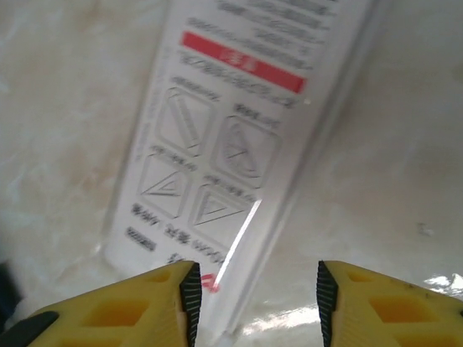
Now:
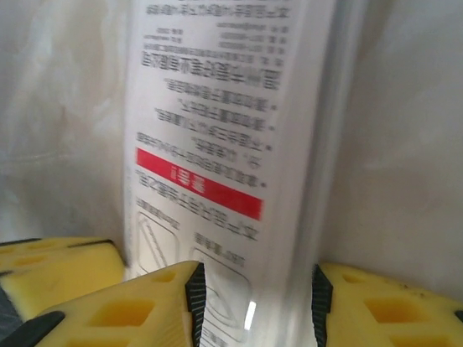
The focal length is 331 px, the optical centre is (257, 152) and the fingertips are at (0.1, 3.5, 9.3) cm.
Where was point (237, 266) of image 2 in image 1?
[272, 127]
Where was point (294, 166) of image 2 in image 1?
[334, 58]
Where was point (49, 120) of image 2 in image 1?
[77, 8]
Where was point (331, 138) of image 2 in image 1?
[363, 44]
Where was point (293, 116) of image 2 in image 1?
[345, 23]
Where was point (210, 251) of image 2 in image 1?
[248, 117]
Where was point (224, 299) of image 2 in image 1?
[251, 156]
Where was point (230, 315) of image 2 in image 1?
[253, 167]
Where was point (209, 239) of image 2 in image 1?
[249, 108]
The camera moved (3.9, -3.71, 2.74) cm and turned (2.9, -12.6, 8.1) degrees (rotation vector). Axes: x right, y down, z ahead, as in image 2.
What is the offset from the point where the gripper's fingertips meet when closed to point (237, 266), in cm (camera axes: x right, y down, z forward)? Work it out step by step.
In image 1: (272, 127)
Lens distortion: small
With the camera's turn undone = (272, 127) rotated by (-2.9, 12.6, -8.1) degrees = (344, 136)
Shift in y = 136 - 266 = -130 px
Pixels from centre = 136 - 152 = -16 px
Depth = (focal length · move down - pixels from centre · move ahead) / shift = (331 · (-3.71) - (-16) · 2.74) / (-130) = (-1228.01 - (-43.84)) / (-130) = -1184.17 / (-130) = 9.1 cm
Right of the camera = (x - centre x) · depth / focal length = (237 - 257) · 9.1 / 331 = -0.5 cm
Down from the camera = (y - centre y) · depth / focal length = (266 - 152) · 9.1 / 331 = 3.1 cm
Offset = (right, down, depth) - fingertips = (-0.5, 3.1, 9.1) - (0.1, 3.5, 9.3) = (-0.6, -0.4, -0.2) cm
Is that point where the fingertips would close? yes
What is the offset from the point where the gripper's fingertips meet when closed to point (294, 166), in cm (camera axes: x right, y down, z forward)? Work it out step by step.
In image 1: (334, 58)
Lens distortion: small
With the camera's turn undone = (334, 58) rotated by (-2.9, 12.6, -8.1) degrees = (400, 54)
Shift in y = 54 - 166 = -112 px
Pixels from centre = 54 - 152 = -98 px
Depth = (focal length · move down - pixels from centre · move ahead) / shift = (331 · (-3.71) - (-98) · 2.74) / (-112) = (-1228.01 - (-268.52)) / (-112) = -959.49 / (-112) = 8.6 cm
Right of the camera = (x - centre x) · depth / focal length = (294 - 257) · 8.6 / 331 = 1.0 cm
Down from the camera = (y - centre y) · depth / focal length = (166 - 152) · 8.6 / 331 = 0.4 cm
Offset = (right, down, depth) - fingertips = (1.0, 0.4, 8.6) - (0.1, 3.5, 9.3) = (0.9, -3.1, -0.7) cm
Is that point where the fingertips would close? no
